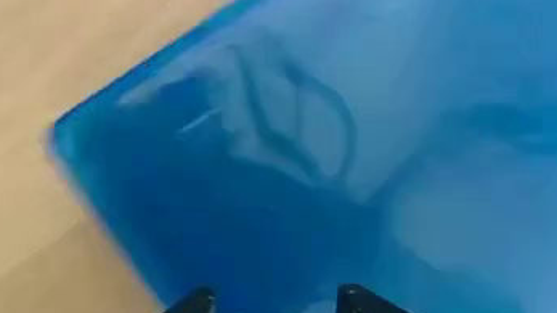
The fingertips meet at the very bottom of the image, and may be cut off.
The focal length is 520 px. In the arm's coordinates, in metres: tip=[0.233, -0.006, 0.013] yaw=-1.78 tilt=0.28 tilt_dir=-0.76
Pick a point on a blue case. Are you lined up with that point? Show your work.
Blue case: pixel (424, 130)
Where the gripper would land: (248, 292)
Gap right in the image ≈ 0.043 m
Gap up in the image ≈ 0.038 m
Image right, in the arm's axes = (cos(yaw), sin(yaw)) = (cos(-1.78), sin(-1.78)) = (-0.208, -0.978)
Image up, in the arm's axes = (-sin(yaw), cos(yaw)) = (0.978, -0.208)
Move = gap right × image right + gap up × image up = 0.043 × (-0.208, -0.978) + 0.038 × (0.978, -0.208) = (0.028, -0.050) m
New position = tip + move = (0.233, -0.006) + (0.028, -0.050) = (0.261, -0.056) m
Length of the move = √(0.028² + (-0.050)²) = 0.057 m
Lined up (within 0.02 m)? 0.057 ≥ 0.02, so no
